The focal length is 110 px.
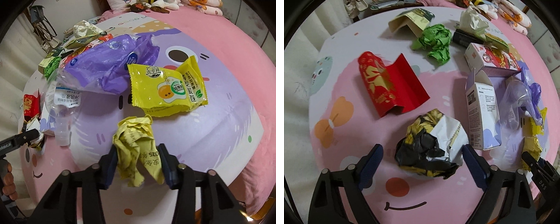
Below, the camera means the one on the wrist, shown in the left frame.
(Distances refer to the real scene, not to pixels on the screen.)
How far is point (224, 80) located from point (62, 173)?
264 mm

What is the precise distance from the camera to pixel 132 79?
11.1 cm

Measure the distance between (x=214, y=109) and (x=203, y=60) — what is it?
110mm

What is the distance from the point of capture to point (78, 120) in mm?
157

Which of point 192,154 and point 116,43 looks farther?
point 116,43

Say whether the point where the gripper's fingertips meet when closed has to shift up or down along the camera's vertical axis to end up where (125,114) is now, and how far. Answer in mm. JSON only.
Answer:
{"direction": "up", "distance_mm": 42}

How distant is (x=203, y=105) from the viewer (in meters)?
0.134

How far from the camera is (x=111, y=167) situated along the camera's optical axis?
0.080 m

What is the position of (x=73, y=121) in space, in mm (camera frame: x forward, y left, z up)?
(158, 112, -5)

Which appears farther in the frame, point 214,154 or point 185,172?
point 214,154

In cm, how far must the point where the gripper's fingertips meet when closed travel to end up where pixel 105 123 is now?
6.1

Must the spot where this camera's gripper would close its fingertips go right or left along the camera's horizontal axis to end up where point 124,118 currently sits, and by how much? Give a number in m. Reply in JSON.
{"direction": "left", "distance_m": 0.021}

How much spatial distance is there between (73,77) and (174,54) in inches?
7.10

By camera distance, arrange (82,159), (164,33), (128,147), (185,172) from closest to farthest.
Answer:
(185,172)
(128,147)
(82,159)
(164,33)

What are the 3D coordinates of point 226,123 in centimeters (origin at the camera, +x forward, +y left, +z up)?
(12.1, -13.5, -0.7)

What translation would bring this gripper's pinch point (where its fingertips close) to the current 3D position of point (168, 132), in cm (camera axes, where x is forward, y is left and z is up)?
(0.2, -3.7, 1.8)

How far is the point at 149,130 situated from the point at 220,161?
4.65 inches

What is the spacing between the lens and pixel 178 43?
181 millimetres

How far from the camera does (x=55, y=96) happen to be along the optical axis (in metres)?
0.125

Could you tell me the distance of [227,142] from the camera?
113mm

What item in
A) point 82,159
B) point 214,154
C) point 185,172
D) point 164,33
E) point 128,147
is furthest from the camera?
point 164,33

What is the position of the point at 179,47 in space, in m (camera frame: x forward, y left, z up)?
(0.176, -0.088, 0.151)

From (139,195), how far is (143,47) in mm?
198

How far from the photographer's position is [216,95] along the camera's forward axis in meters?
0.135

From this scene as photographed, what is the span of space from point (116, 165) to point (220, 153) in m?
0.140

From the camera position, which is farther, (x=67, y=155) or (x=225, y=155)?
(x=67, y=155)

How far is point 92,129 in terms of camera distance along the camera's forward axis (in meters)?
0.148
